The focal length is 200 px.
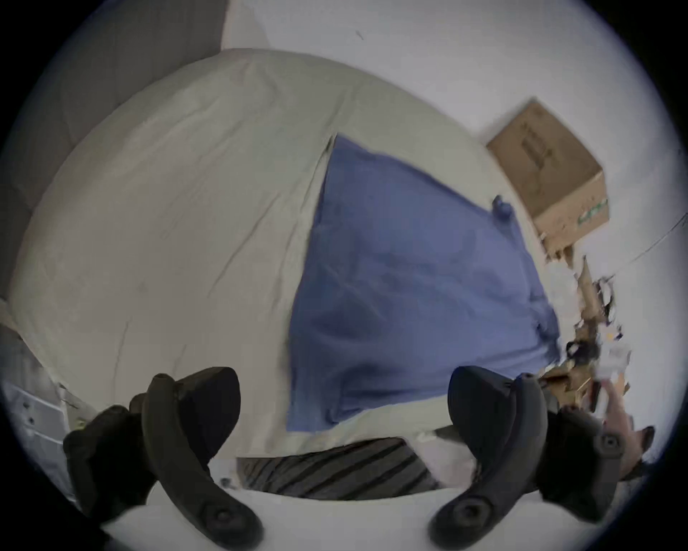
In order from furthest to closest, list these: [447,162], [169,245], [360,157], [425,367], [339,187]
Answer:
1. [447,162]
2. [360,157]
3. [339,187]
4. [425,367]
5. [169,245]

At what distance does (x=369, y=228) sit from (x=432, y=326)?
0.468 ft

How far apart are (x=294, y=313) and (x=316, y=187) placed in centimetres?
15.7

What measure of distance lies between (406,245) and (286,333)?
0.184m

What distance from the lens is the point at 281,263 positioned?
0.617ft

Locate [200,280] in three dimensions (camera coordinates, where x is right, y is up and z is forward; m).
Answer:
(-0.126, -0.003, 0.150)

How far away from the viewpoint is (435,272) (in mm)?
263

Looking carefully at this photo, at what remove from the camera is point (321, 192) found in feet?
0.786

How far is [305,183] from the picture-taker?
23.4cm

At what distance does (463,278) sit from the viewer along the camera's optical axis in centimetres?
28.5

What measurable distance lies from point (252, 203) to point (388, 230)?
0.168 metres

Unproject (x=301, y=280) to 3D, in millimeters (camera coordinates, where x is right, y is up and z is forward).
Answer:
(-40, -4, 191)

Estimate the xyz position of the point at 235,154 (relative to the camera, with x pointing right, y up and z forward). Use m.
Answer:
(-0.142, 0.161, 0.212)

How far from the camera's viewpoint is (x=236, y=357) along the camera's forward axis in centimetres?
14.5

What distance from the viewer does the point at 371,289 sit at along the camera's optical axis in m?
0.215

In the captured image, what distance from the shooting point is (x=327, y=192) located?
0.790ft

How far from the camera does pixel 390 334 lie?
0.663 ft

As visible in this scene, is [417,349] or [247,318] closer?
[247,318]

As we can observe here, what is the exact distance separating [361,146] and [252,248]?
0.280 m

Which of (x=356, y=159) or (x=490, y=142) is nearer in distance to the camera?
(x=356, y=159)

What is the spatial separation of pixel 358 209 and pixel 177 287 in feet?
0.719

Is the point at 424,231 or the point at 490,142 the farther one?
the point at 490,142

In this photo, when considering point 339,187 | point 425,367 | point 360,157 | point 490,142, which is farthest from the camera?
point 490,142
